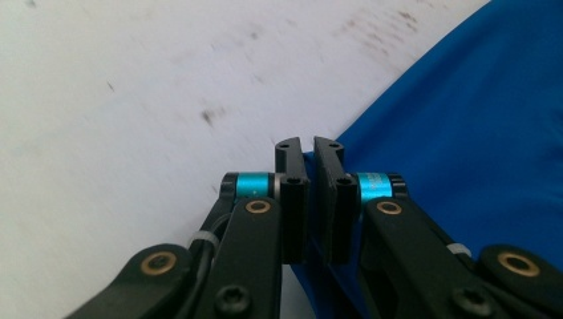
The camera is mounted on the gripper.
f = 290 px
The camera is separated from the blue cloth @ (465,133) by 6.3 inches.
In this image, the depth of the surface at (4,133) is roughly 5.5 inches.
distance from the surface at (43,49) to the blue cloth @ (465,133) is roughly 9.9 inches
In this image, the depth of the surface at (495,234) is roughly 4.5 inches.
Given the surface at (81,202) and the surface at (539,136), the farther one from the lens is the surface at (539,136).
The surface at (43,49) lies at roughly 6.8 inches from the camera.
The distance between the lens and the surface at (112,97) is 6.2 inches.
